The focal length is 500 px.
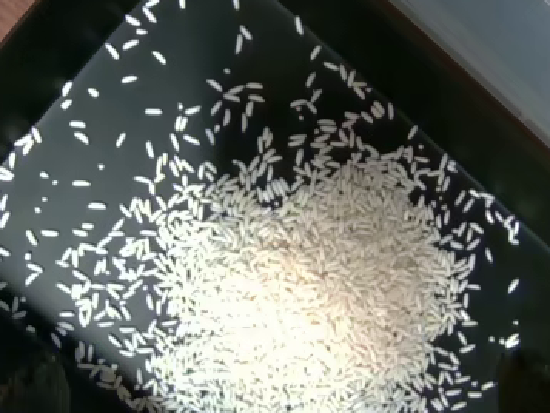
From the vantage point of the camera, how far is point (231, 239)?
0.660 ft

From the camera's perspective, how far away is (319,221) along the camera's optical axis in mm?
203

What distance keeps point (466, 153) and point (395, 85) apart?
0.041 meters

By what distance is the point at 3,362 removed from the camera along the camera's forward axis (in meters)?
0.194

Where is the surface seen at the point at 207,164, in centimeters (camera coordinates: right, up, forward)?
(-2.7, 1.7, 19.8)

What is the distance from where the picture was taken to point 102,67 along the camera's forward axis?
19.2cm

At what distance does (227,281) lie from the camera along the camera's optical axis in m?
0.203

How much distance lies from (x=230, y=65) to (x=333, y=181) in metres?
0.061

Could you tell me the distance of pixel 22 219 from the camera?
0.196m

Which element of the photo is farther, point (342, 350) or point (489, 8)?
point (342, 350)

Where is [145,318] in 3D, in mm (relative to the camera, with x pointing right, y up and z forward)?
(-52, -45, 202)

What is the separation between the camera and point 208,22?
193 mm

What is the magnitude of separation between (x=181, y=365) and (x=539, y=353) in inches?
6.06

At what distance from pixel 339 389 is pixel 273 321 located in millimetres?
41

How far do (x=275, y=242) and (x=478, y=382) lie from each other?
0.108 metres

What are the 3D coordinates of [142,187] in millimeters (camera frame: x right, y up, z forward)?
(-52, 8, 197)

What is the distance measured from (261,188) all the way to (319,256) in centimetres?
3.6

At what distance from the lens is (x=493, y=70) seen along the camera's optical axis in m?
0.189

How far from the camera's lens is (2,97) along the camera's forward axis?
182mm
